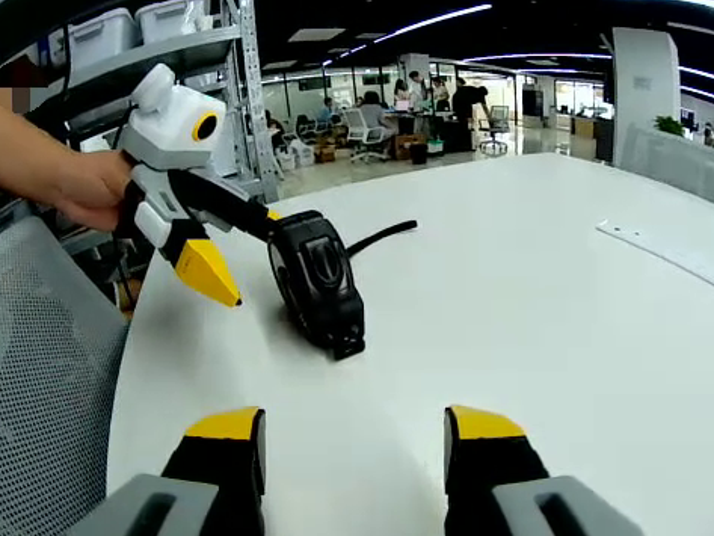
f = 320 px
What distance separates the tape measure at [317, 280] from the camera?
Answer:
208 mm from the camera.
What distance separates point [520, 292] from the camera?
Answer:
257 mm from the camera.
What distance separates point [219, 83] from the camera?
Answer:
1807 mm from the camera.
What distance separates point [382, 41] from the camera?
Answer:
5025 mm from the camera.
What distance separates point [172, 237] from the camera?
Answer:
182 mm from the camera.
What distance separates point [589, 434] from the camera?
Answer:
126 mm from the camera.
